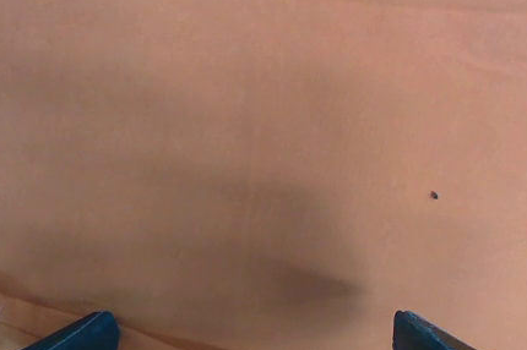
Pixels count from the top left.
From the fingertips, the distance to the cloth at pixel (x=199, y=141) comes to 0.057 meters.
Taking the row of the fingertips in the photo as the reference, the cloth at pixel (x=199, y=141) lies above it.
